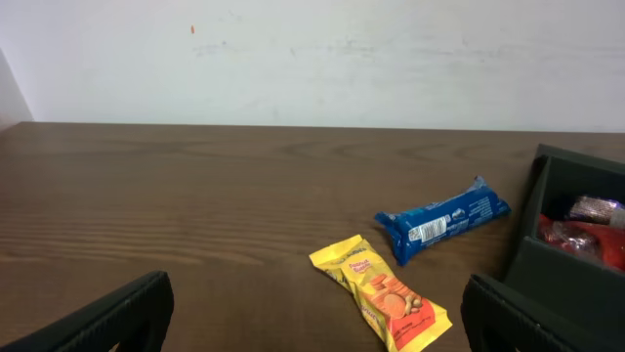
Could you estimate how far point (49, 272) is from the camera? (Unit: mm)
303mm.
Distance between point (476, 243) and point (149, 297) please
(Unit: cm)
35.2cm.
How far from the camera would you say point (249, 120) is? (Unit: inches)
24.3in.
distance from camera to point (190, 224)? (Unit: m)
0.367m.
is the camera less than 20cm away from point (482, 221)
No.
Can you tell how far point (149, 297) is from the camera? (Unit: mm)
84mm.
